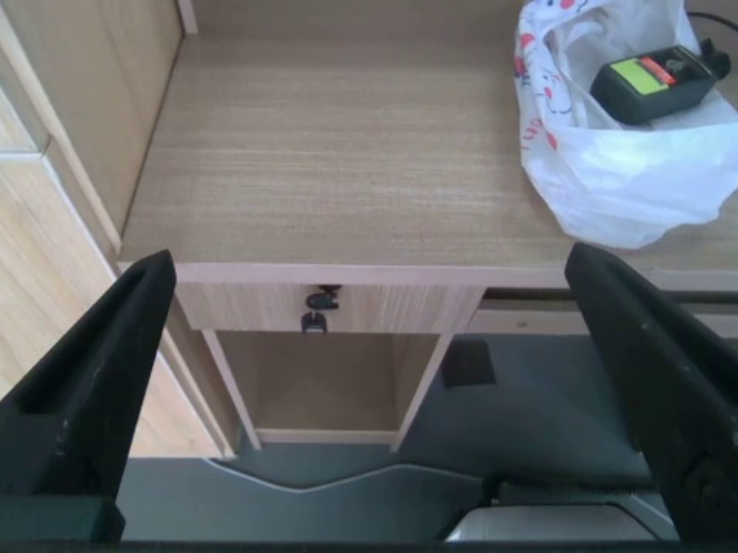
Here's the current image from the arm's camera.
How far off is the spot at pixel (449,292) from whoever took this picture in cm? Format: JSON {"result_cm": 48.3}
What depth would a depth sensor at the camera report for the spot at pixel (664,349) in cm? Format: JSON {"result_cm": 9.6}
Please compute the straight-line distance between the spot at pixel (664,349) and the spot at pixel (449,292). Measure in cm. Format: JSON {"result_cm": 38.7}
From the camera, how far is the spot at pixel (483,68) in cm? Format: JSON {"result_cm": 58.5}
